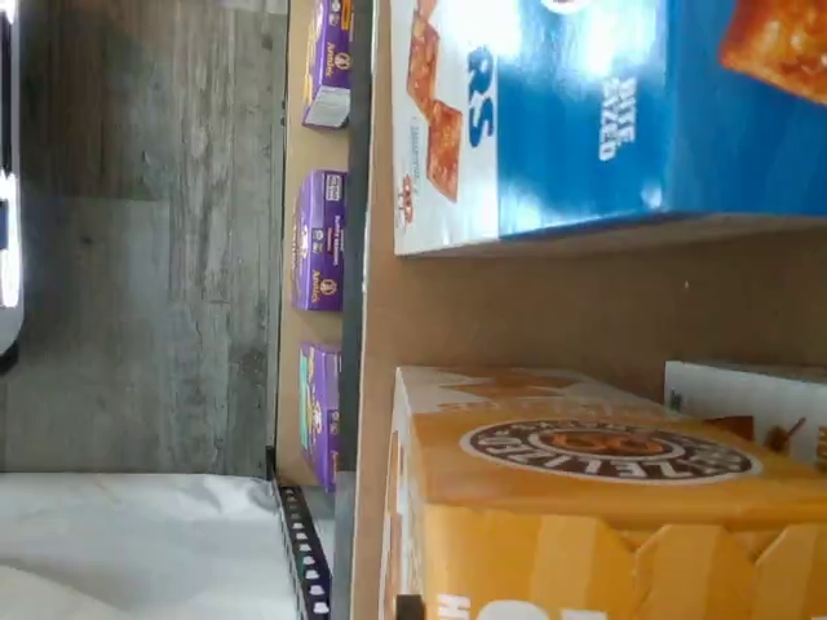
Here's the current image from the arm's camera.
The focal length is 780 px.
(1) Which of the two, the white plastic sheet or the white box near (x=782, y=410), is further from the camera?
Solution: the white plastic sheet
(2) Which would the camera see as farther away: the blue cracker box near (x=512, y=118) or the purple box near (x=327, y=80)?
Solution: the purple box
